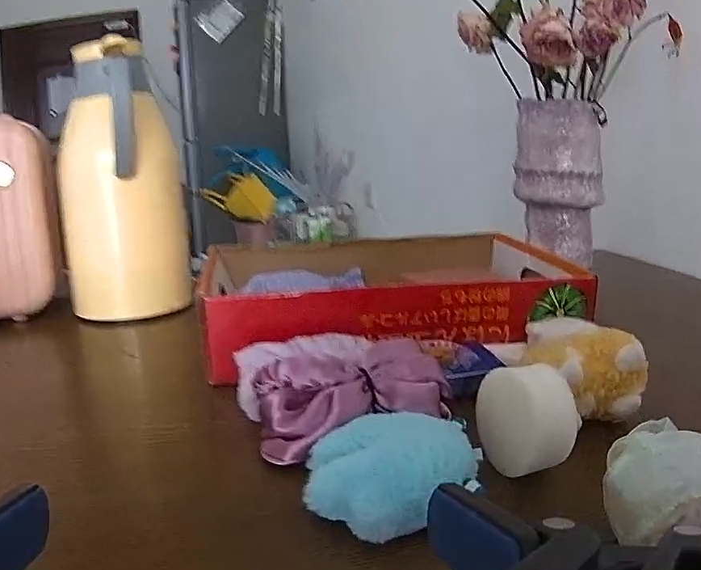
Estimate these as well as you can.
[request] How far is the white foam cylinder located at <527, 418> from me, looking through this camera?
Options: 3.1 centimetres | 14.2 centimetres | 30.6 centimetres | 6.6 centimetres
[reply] 30.6 centimetres
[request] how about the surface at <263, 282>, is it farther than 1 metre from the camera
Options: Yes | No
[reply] No
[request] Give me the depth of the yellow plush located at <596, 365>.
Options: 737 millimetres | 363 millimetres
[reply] 363 millimetres
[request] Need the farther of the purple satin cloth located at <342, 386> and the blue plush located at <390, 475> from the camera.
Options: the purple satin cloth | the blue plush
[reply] the purple satin cloth
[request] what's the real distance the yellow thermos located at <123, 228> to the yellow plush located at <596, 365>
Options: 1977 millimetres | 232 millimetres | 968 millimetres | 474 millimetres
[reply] 474 millimetres
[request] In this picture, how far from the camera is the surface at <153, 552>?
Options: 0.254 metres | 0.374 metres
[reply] 0.254 metres
